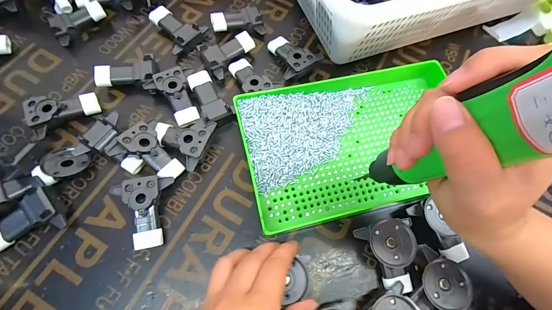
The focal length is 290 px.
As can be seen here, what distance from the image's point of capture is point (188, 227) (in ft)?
0.933

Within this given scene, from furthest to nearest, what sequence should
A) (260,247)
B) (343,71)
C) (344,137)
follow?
(343,71) > (344,137) > (260,247)

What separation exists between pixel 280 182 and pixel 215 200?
70 millimetres

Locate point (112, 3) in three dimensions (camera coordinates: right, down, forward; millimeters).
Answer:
(-219, -204, 382)

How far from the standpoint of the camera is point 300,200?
290mm

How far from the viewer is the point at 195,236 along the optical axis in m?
0.281

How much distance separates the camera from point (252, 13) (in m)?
0.376

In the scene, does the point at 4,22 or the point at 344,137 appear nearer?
the point at 344,137

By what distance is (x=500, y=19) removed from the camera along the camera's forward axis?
0.425m

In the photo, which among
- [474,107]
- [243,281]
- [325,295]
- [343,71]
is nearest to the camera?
[474,107]

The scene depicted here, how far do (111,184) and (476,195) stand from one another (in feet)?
1.012

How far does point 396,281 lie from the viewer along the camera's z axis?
0.852 feet

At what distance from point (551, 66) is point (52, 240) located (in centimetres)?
37.5

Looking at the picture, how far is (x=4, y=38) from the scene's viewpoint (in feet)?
1.160

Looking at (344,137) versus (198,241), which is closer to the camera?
(198,241)

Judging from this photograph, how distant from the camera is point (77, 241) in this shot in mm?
274

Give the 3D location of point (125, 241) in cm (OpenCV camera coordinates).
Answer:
(-14.4, 8.3, 27.7)

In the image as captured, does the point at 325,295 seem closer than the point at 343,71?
Yes

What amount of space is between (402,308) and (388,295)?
15 millimetres

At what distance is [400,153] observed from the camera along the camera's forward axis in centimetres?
18.0

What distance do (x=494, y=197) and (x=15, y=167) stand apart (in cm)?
37.6

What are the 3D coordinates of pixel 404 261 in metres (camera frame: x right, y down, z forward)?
(0.118, 0.097, 0.261)

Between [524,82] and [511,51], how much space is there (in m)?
0.023
